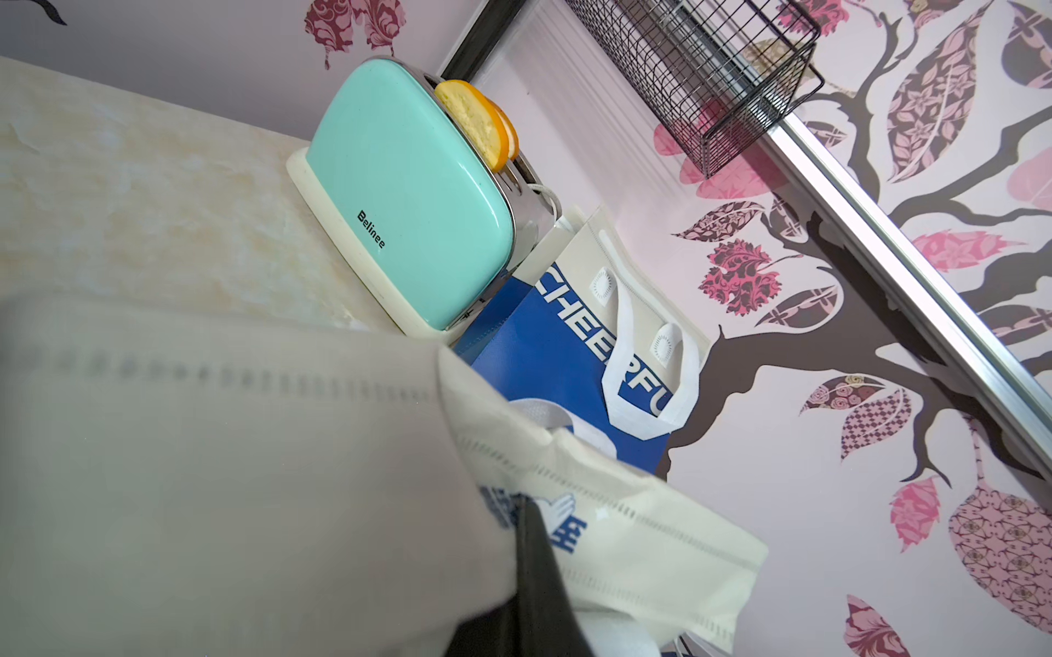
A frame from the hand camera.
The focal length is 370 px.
Tell me the width of the toaster @ [433, 224] in the real world. No need to be exact.
About 25 centimetres.

how far away is the bag @ [626, 381] from the camera in this shot
No need to be exact.
About 32 centimetres.

which is nearer, the toaster @ [433, 224] or the white handle @ [630, 418]
The white handle.

